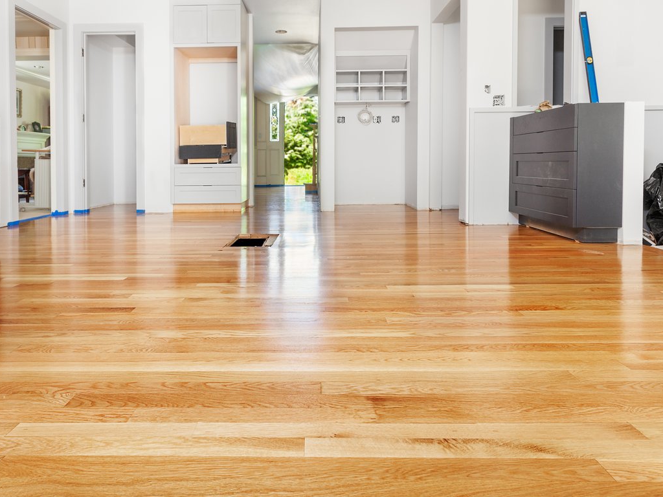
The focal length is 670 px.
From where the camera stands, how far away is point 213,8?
25.6 feet

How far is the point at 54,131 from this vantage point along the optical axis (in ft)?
23.8

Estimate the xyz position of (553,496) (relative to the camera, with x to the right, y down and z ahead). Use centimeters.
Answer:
(34, 38, 104)

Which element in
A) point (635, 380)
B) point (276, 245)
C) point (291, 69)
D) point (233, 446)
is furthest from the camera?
point (291, 69)

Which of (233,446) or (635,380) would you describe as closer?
(233,446)

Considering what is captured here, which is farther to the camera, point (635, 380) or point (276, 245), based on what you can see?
point (276, 245)

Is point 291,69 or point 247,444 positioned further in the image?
point 291,69

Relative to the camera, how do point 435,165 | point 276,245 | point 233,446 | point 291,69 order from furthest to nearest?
point 291,69
point 435,165
point 276,245
point 233,446

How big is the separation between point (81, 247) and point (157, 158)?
3.76 m

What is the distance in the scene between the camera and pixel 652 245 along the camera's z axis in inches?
185

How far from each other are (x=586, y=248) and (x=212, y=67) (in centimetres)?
575

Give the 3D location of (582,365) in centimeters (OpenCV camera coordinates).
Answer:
(65, 30, 175)

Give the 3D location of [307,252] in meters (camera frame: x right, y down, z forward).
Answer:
(-0.15, 0.02, 4.14)

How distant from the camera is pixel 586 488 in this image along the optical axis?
1066 millimetres

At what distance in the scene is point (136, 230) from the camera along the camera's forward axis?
5.69 metres

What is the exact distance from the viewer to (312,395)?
4.99ft

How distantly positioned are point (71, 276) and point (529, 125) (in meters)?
3.75

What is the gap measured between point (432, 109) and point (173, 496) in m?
7.41

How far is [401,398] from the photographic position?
1.50m

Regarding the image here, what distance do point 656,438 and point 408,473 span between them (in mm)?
501

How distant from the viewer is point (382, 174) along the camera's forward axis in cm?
899

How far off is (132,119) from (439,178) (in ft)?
14.1

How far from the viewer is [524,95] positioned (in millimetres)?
7724
